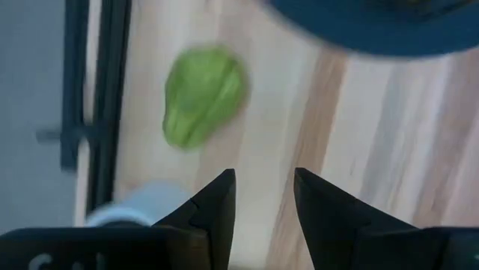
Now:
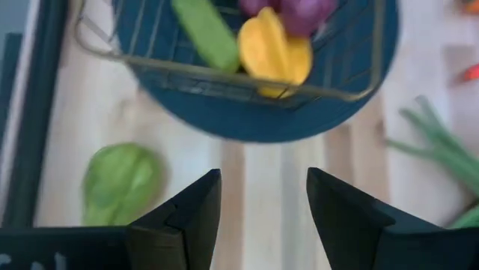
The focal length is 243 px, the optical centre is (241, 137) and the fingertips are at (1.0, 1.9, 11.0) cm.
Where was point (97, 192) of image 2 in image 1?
[183, 94]
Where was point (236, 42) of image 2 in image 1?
out of view
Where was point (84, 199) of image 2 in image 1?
[166, 99]
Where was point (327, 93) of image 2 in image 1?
out of view
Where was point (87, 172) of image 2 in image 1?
[172, 72]
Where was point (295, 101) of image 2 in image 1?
[437, 5]
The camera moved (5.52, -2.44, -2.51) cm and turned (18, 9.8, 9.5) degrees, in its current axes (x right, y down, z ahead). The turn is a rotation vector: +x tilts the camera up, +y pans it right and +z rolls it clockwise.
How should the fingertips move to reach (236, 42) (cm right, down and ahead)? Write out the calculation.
Match in image 1: out of view, so can't triangulate
Depth by eye ≈ 25.9 cm
Right of the camera = (x - centre x) * depth / focal length = (236 - 241) * 25.9 / 243 = -0.5 cm
Down from the camera = (y - centre y) * depth / focal length = (42 - 137) * 25.9 / 243 = -10.1 cm
Offset = (right, down, depth) - fingertips = (-0.5, -10.1, 25.9) - (1.0, 1.9, 11.0) = (-1.5, -12.0, 14.9) cm
Between the fingers? no
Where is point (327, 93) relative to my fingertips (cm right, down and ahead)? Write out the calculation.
Match in image 1: out of view, so can't triangulate
Depth by eye ≈ 17.2 cm
Right of the camera = (x - centre x) * depth / focal length = (327 - 241) * 17.2 / 243 = 6.1 cm
Down from the camera = (y - centre y) * depth / focal length = (93 - 137) * 17.2 / 243 = -3.1 cm
Offset = (right, down, depth) - fingertips = (6.1, -3.1, 17.2) - (1.0, 1.9, 11.0) = (5.1, -5.0, 6.2) cm
Between the fingers? no
